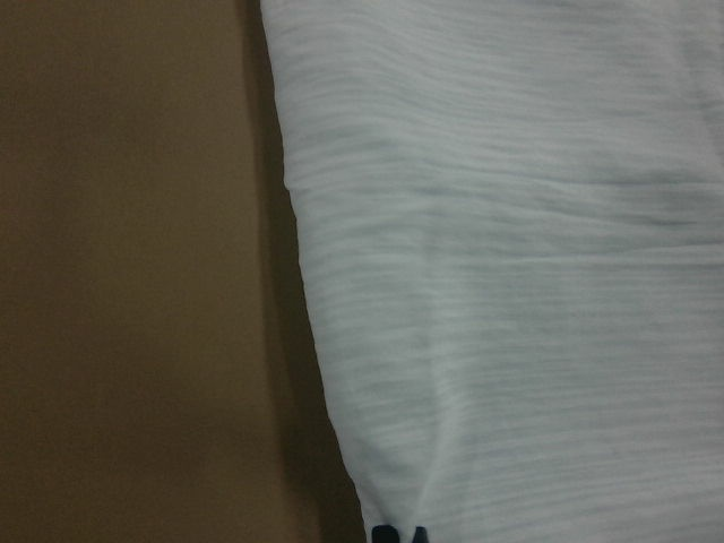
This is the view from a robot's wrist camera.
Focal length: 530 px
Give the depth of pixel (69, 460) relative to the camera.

About 15.4 centimeters.

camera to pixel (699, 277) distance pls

It's about 20.7 centimeters away.

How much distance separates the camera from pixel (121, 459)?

Around 15.6 centimeters.

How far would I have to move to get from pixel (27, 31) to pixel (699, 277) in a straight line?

26.0 centimeters

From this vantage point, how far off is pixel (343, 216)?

16.4 centimeters from the camera.

